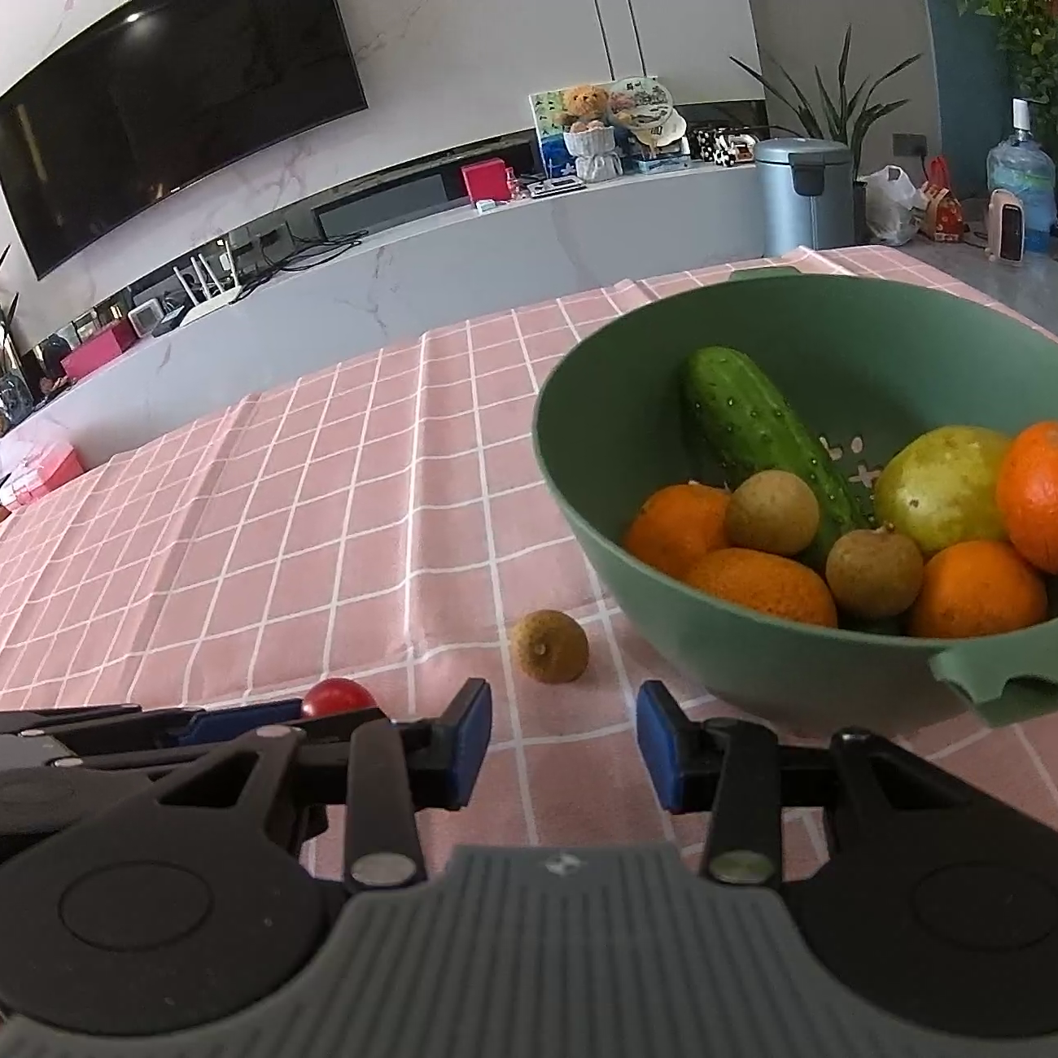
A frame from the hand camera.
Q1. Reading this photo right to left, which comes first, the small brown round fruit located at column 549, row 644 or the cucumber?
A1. the cucumber

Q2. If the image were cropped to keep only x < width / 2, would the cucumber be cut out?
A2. yes

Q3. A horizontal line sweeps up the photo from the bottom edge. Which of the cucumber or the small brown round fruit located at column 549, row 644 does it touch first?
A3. the small brown round fruit

